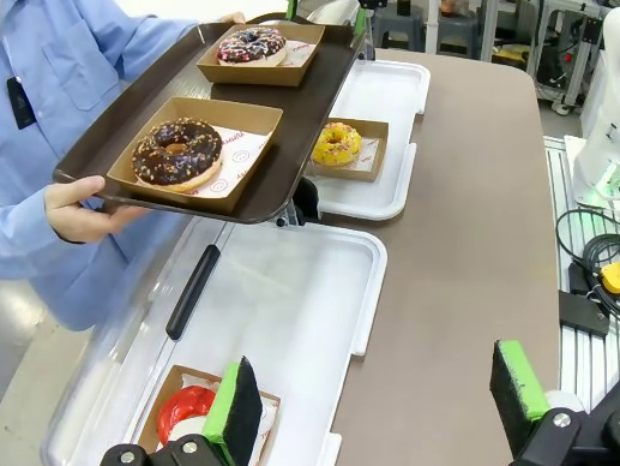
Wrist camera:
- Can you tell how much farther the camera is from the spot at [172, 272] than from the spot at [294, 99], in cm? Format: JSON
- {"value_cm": 9.7}
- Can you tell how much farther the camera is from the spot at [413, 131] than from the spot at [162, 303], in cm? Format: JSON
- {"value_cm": 19.8}
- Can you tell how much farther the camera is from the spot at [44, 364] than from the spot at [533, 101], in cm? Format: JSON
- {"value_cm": 64.6}
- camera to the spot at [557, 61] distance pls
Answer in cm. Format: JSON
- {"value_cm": 205.2}
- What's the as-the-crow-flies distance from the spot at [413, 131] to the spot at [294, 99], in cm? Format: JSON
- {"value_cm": 33.9}
